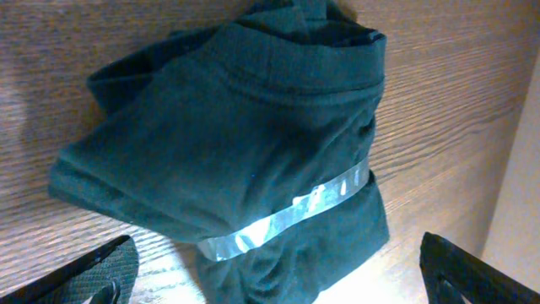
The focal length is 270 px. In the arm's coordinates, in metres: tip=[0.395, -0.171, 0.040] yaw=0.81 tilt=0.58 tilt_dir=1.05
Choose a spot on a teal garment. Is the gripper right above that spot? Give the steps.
Teal garment: pixel (239, 104)
Going straight down, the gripper lands at: (244, 228)
Error right in the image ~ 0.000 m
Error up in the image ~ 0.047 m
Image right, in the arm's axes = (cos(yaw), sin(yaw)) = (cos(0.81), sin(0.81)) = (0.689, 0.724)
Image up, in the arm's axes = (-sin(yaw), cos(yaw)) = (-0.724, 0.689)
Move = error right * image right + error up * image up = 0.000 * (0.689, 0.724) + 0.047 * (-0.724, 0.689) = (-0.034, 0.032) m
New position = tip + move = (0.395, -0.171) + (-0.034, 0.032) = (0.361, -0.139) m
Length of the move = sqrt((-0.034)**2 + 0.032**2) = 0.047 m
Lined up (within 0.02 m)? 0.047 >= 0.02, so no
